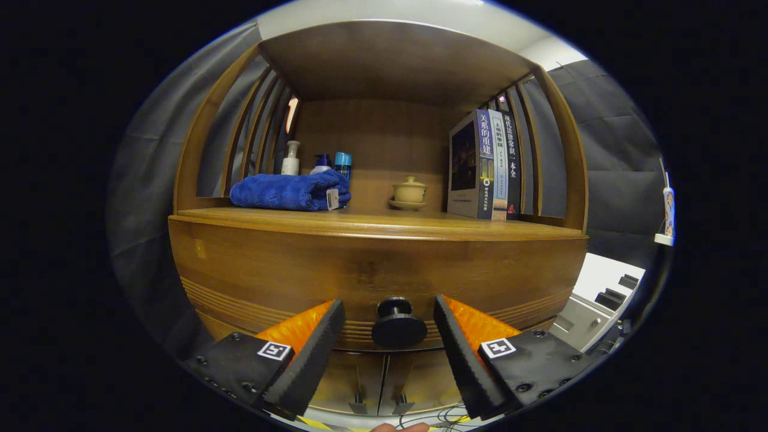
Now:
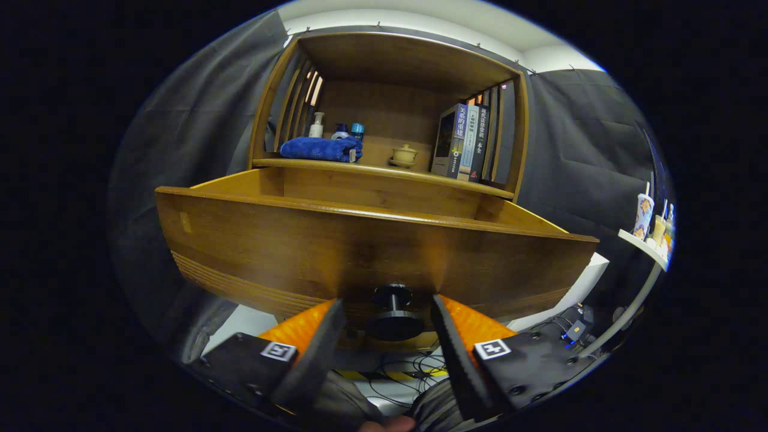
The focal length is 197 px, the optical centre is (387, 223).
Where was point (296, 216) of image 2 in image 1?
moved
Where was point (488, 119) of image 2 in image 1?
[515, 128]
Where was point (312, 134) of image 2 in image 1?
[284, 171]
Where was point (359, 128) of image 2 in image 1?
[344, 159]
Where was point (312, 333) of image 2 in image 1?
on the gripper
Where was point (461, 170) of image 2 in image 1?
[495, 206]
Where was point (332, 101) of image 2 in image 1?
[310, 126]
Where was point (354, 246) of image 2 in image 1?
moved
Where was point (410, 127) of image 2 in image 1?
[412, 153]
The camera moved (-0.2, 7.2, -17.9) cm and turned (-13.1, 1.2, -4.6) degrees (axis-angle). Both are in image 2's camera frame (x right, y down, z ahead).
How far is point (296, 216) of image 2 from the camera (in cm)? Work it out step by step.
Match in image 1: it moved, so can't triangulate
Depth ~ 11.3 cm
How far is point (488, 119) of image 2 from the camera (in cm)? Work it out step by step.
Match in image 1: (515, 128)
Lens distortion: too large to triangulate
Depth ~ 42.9 cm
